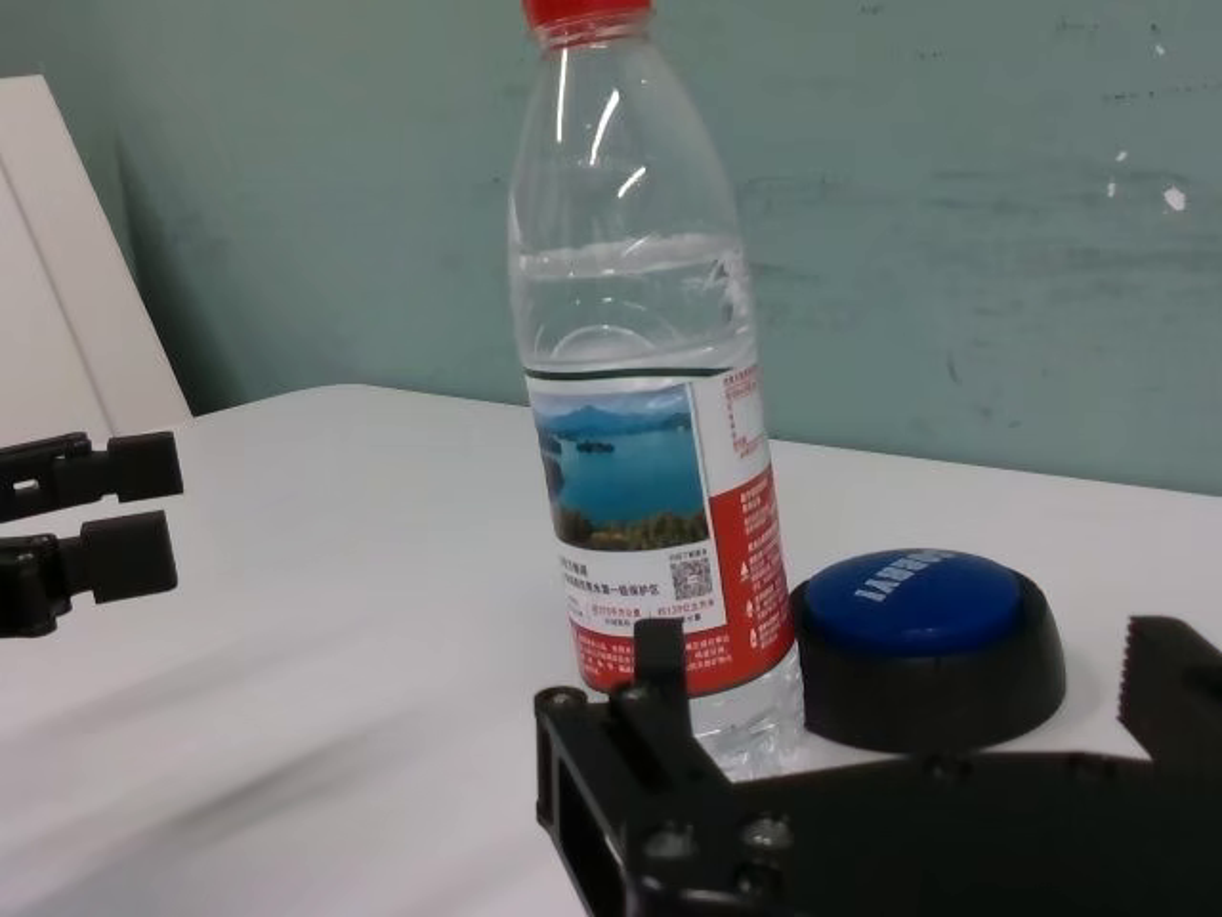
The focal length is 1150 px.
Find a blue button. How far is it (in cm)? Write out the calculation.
Pixel: (892, 602)
Edges: (806, 603), (1018, 603)
Size in pixels = 1018 − 806 = 212 px
True size ≈ 6.2 cm
Distance = focal length × true size ÷ size in pixels = 1150 × 6.2 ÷ 212 = 33.6 cm
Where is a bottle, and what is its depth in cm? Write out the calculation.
Pixel: (631, 285)
Edges: (531, 402), (757, 374)
Size in pixels = √((757 − 531)² + (402 − 374)²) = 228 px
True size ≈ 5.9 cm
Distance = focal length × true size ÷ size in pixels = 1150 × 5.9 ÷ 228 = 29.8 cm
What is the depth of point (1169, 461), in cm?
50.7
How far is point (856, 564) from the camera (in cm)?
37.5
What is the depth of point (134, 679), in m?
0.466
